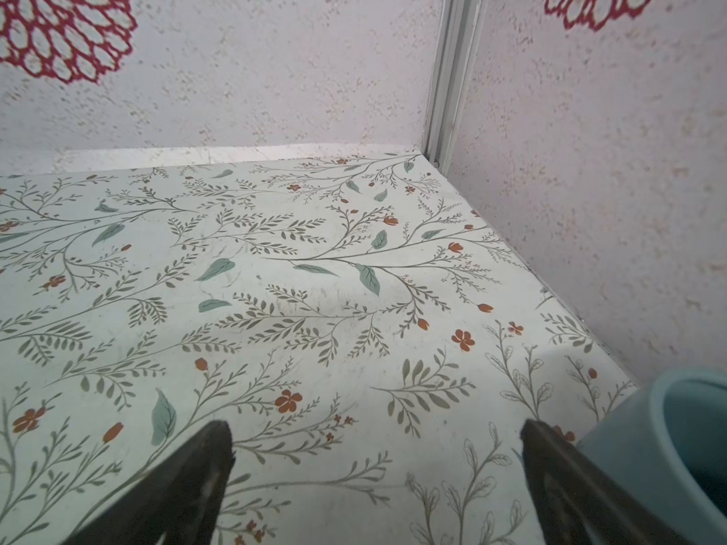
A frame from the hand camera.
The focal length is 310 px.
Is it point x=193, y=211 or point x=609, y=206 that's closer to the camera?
Point x=609, y=206.
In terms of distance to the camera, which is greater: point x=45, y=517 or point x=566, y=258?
Point x=566, y=258.
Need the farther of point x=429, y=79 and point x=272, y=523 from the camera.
Point x=429, y=79.
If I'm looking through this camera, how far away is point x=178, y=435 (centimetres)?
17.6 cm.
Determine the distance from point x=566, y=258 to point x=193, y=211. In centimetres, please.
39.7 cm.
